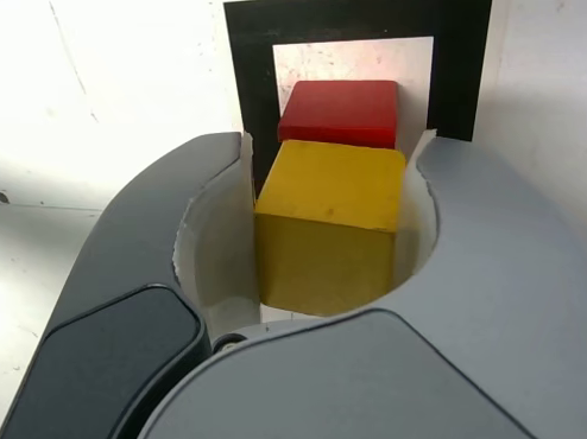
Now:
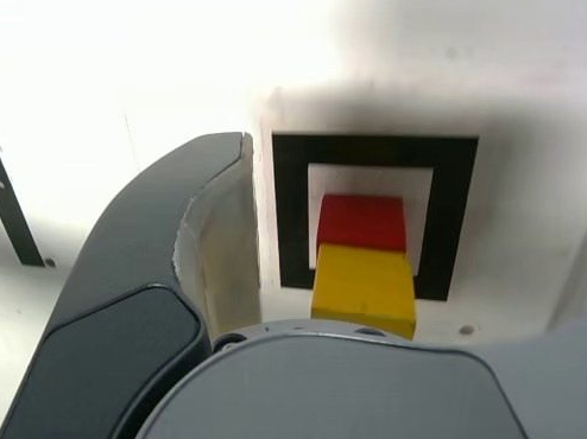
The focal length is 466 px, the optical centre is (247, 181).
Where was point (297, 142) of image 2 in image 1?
[257, 19]
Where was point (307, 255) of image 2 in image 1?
hidden
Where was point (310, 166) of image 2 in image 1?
[276, 49]
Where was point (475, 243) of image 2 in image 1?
[493, 139]
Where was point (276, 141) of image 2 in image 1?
[230, 16]
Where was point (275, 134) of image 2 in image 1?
[227, 6]
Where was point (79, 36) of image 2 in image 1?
out of view
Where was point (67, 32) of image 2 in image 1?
out of view
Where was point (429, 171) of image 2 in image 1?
[429, 39]
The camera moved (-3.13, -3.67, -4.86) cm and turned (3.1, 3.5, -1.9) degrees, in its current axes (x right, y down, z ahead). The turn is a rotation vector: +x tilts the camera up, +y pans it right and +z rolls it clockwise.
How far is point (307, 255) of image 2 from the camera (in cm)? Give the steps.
Same point in image 1: hidden, so can't triangulate
Depth by eye ~ 27.2 cm
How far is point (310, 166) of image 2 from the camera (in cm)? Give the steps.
Same point in image 1: (276, 49)
Lens distortion: small
Without the rotation = (276, 49) rotated by (-3.1, -3.5, 1.9) degrees = (251, 77)
Shift in y = 77 - 166 = -89 px
Pixels from centre = 77 - 181 = -104 px
Depth = (focal length * move down - pixels from centre * move ahead) / shift = (466 * (-3.67) - (-104) * (-4.86)) / (-89) = (-1710.22 - 505.44) / (-89) = -2215.66 / (-89) = 24.9 cm
